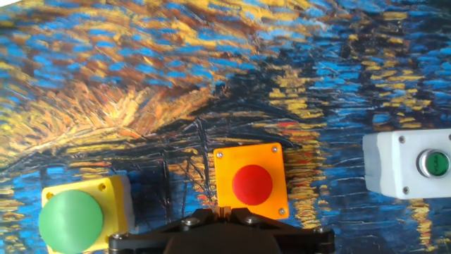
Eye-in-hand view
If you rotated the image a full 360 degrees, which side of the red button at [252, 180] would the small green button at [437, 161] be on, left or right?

Right

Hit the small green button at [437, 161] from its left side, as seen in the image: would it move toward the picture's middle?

No

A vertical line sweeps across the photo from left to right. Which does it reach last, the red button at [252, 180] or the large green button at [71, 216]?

The red button

